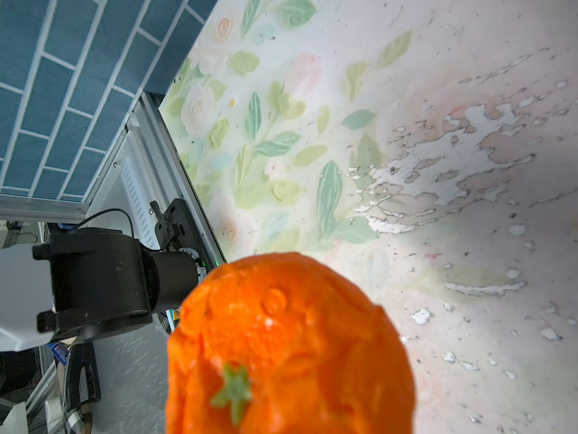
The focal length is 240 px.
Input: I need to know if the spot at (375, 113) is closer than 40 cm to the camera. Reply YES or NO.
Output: YES
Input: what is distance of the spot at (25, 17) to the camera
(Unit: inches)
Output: 11.1
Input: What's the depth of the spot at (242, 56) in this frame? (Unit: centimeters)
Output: 29.7
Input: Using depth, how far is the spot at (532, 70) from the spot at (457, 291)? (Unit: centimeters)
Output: 13.8
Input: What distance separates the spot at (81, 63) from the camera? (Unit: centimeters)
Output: 34.0
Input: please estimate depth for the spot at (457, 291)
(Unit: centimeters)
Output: 17.2
